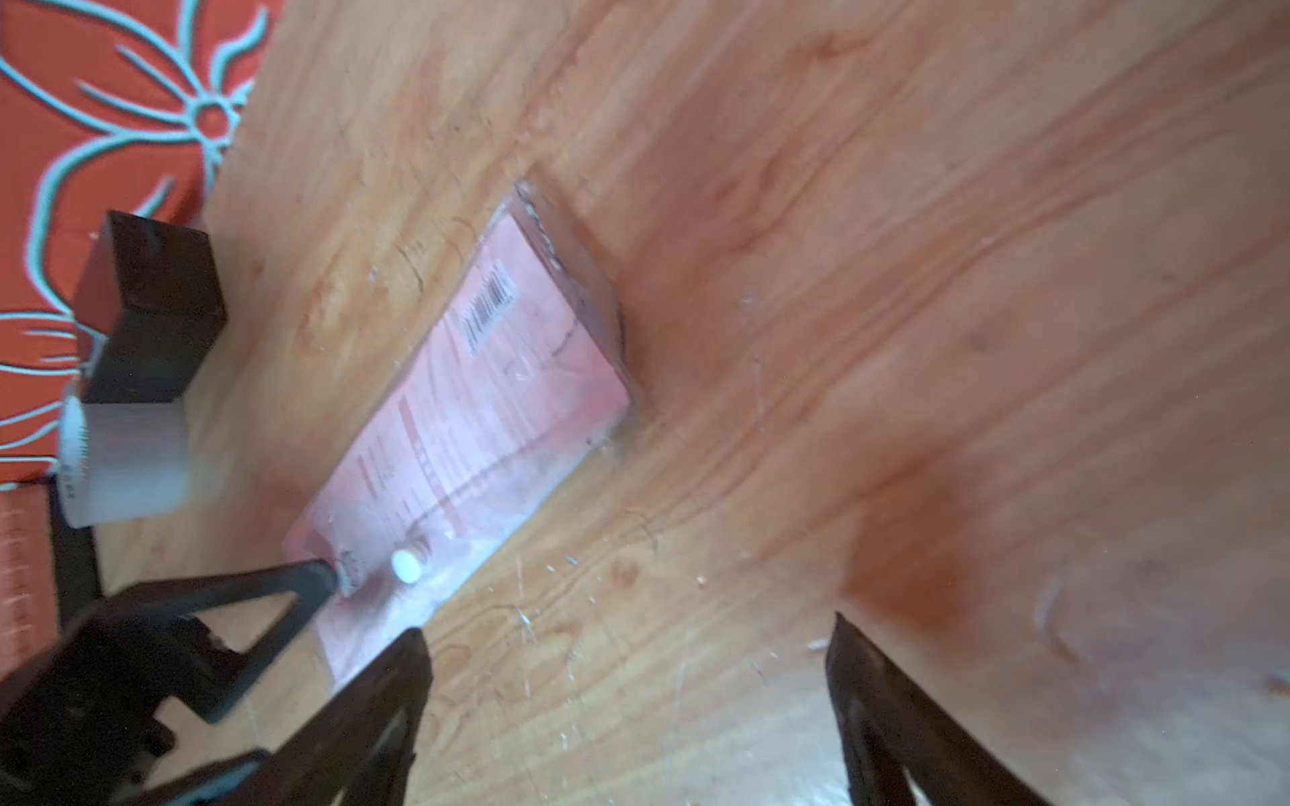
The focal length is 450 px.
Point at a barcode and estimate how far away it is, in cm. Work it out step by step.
Location: (494, 297)
Edges: (467, 341), (508, 276)
Apparent size = sqrt((508 - 467)^2 + (341 - 276)^2) = 77 px
True size: about 2.7 cm
Depth = focal length * true size / apparent size = 450 * 2.7 / 77 = 15.8 cm
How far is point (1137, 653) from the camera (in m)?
0.082
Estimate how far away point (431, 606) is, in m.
0.181
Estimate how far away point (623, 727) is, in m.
0.137
